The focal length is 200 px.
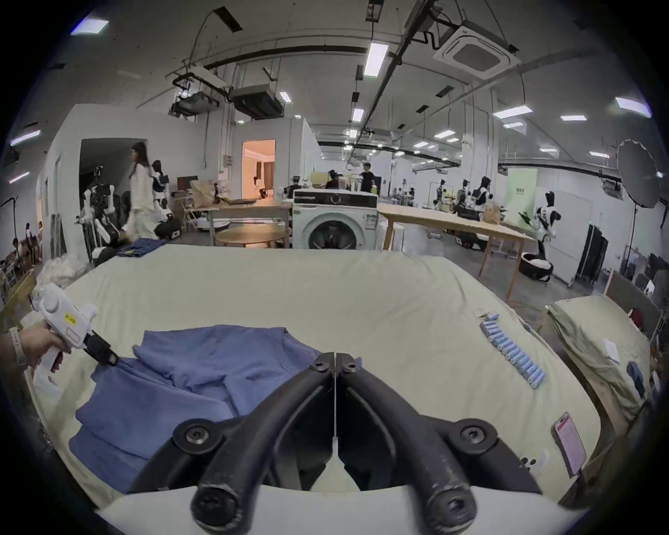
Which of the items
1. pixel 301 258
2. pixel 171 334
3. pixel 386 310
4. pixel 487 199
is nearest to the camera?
pixel 171 334

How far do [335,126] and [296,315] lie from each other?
29.316 ft

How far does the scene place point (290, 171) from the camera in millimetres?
5571

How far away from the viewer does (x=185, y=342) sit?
32.3cm

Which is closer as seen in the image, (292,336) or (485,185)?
(292,336)

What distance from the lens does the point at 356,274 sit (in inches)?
28.76

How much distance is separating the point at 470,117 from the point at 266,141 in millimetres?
6567

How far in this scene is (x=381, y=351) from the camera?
0.387 meters

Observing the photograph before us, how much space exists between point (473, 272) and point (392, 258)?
221.6 cm

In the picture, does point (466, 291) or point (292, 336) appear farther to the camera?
point (466, 291)

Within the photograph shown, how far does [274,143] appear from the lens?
16.984 feet

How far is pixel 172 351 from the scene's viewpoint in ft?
0.959

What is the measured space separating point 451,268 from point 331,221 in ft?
2.768

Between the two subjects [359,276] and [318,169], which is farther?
[318,169]

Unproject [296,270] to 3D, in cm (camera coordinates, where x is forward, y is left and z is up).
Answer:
(74.2, 14.4, -1.1)

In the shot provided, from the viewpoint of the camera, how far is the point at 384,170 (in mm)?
6967

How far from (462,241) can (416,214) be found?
2891mm

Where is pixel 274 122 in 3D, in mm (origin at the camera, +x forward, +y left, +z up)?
(4872, 1846, 4496)

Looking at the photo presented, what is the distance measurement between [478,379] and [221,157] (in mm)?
6774

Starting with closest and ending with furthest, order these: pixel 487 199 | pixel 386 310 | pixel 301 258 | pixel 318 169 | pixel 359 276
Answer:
pixel 386 310, pixel 359 276, pixel 301 258, pixel 487 199, pixel 318 169

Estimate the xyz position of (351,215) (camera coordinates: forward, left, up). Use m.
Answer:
(1.321, -0.118, 0.362)

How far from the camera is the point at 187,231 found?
3492mm

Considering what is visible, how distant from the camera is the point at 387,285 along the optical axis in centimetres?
66.4
